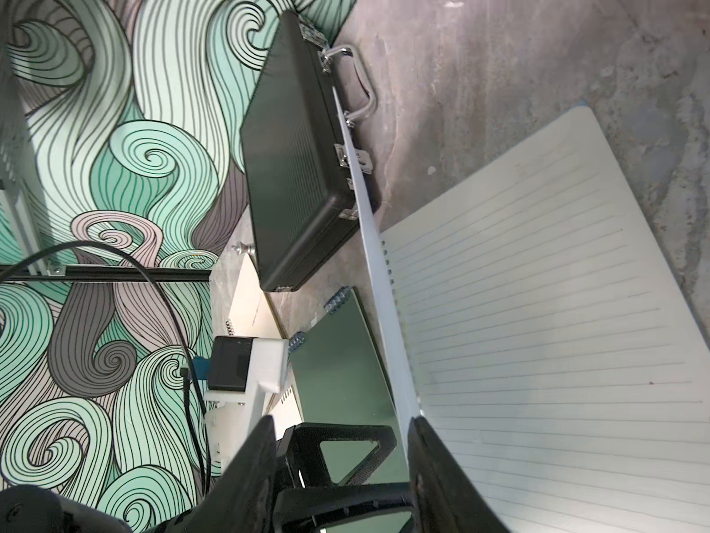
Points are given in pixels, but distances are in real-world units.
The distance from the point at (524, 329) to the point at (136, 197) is 0.727 m.
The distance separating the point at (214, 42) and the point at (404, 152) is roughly 0.331 m.
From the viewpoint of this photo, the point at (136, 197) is 0.610 m away.
